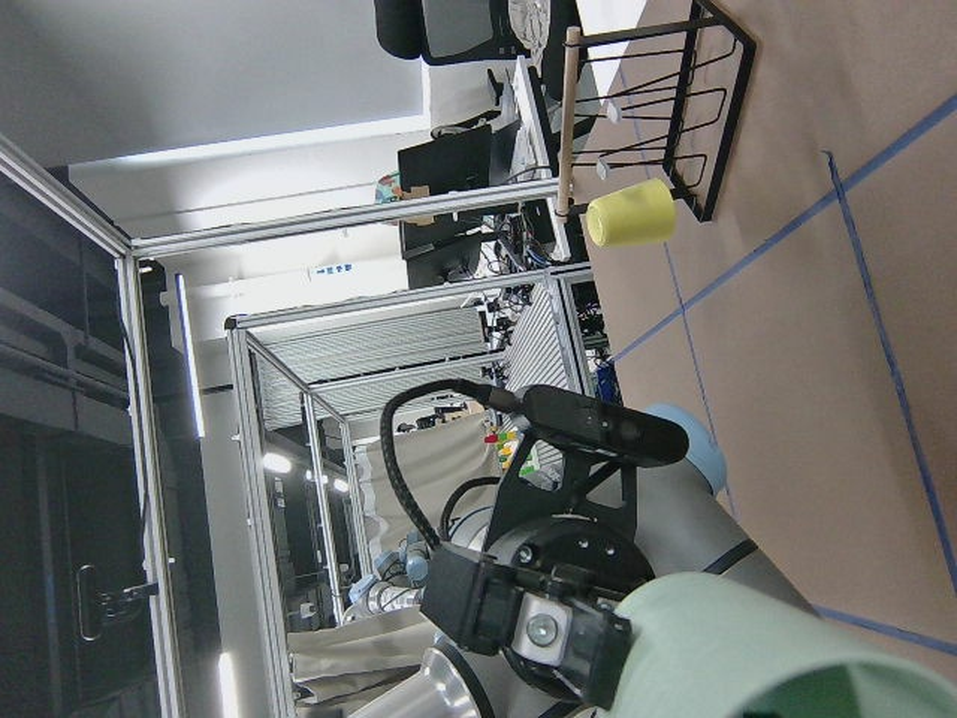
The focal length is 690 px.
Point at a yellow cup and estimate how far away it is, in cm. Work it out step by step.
Pixel: (633, 216)
Opposite edges: (587, 218), (675, 208)
Span in the image = sqrt((675 - 587)^2 + (218 - 208)^2) = 89 px
True span: about 10.1 cm
Depth = focal length * true span / span in the image = 690 * 10.1 / 89 = 78.3 cm
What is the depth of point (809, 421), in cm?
73.2
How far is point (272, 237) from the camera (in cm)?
141.5
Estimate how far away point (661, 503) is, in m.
0.409
